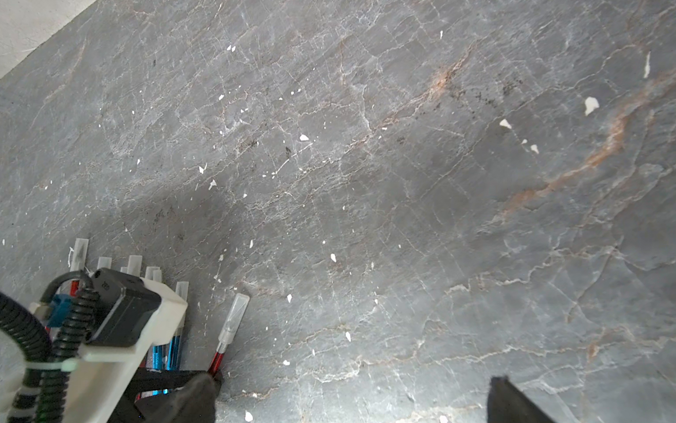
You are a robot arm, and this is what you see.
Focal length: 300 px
> How far from the spot at (178, 253) is the spot at (218, 65)? Measure in inches. No need to be exact. Digits only.
8
> Which is the far one, the spot at (604, 110) or the spot at (233, 247)?
spot at (233, 247)
> How far does the spot at (653, 278) lie from the point of view of this shot? Measure in inches. No need to be exact. Digits only.
6
